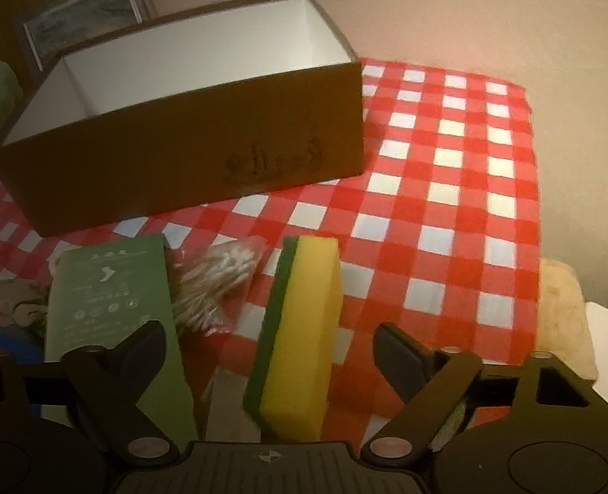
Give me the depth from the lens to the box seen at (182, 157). About 331 mm from the camera.
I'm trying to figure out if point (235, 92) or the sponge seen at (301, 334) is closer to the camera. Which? That's the sponge seen at (301, 334).
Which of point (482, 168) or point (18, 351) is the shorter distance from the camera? Point (18, 351) is nearer.
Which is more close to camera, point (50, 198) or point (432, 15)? It looks like point (50, 198) is nearer.
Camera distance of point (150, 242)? I'd estimate 335 mm.
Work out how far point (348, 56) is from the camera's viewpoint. 323 mm, roughly.
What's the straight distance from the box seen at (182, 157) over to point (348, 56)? Roughly 166 mm.
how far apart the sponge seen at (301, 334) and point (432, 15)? About 460 mm.
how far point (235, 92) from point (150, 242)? I'd say 145 mm.
